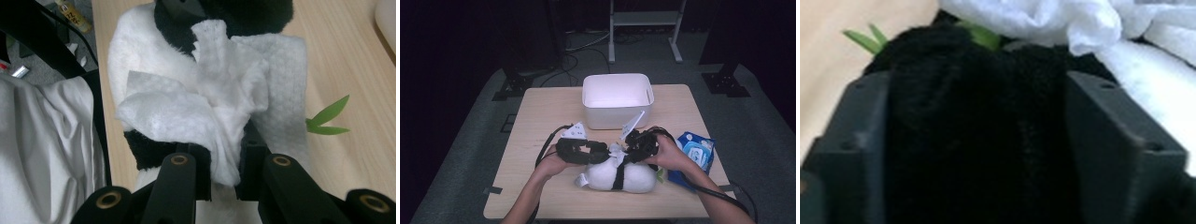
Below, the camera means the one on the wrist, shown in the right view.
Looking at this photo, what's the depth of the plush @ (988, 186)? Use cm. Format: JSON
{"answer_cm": 10.1}
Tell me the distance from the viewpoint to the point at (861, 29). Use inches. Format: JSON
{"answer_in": 11.4}
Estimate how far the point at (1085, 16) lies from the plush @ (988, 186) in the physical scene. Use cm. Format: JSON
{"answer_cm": 6.2}
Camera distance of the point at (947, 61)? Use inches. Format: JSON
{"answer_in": 4.2}
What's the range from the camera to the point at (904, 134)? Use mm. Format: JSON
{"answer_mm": 97}
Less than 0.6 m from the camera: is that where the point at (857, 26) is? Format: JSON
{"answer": true}
